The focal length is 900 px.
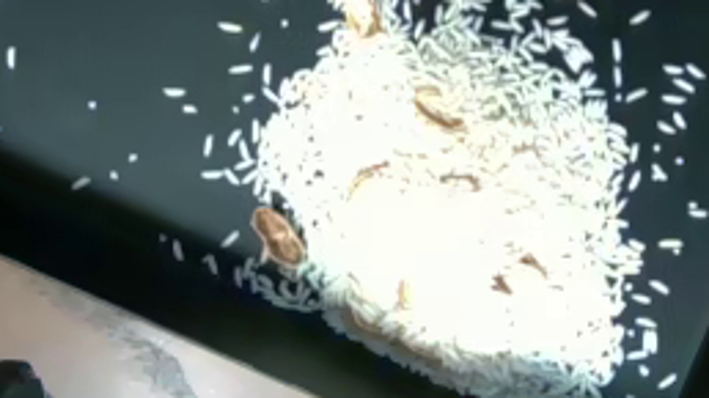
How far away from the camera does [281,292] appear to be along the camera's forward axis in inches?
11.18

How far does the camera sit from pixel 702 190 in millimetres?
277

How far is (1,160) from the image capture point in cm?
28.4

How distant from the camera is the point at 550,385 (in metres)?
0.283

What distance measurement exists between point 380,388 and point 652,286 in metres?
0.090

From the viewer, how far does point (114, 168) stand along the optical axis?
0.283 m

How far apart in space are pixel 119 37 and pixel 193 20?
2.4 centimetres

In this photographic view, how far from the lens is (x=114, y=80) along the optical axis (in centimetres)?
28.0

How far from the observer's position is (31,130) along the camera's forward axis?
0.283m

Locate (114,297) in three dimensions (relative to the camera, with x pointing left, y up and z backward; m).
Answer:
(0.066, -0.027, -0.254)

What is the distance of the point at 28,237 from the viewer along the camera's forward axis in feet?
0.880

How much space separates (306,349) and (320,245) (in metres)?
0.032

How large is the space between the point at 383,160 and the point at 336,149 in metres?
0.015

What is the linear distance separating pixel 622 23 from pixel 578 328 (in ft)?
0.314

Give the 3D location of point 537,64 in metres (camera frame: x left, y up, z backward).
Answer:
(-0.057, 0.042, -0.274)

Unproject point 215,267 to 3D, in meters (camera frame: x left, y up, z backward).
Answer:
(0.043, -0.021, -0.284)

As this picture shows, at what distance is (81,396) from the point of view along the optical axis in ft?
0.962

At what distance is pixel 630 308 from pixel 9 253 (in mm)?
184
